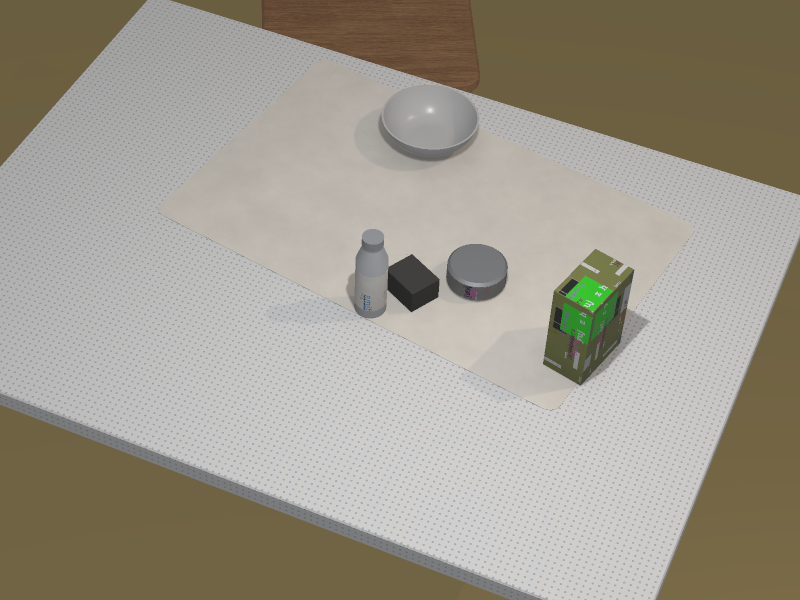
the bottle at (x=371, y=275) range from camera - 2.39 meters
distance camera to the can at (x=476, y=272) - 2.48 meters
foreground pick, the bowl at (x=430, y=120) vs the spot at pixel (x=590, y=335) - the spot at pixel (x=590, y=335)
